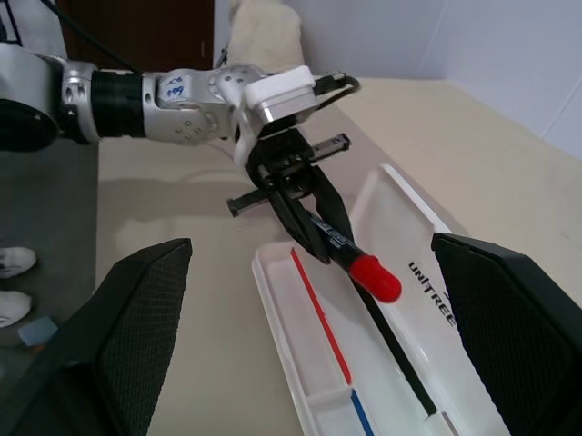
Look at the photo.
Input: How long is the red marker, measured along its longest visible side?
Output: around 7.3 centimeters
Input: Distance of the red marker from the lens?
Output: around 23.8 centimeters
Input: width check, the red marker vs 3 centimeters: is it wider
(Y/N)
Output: N
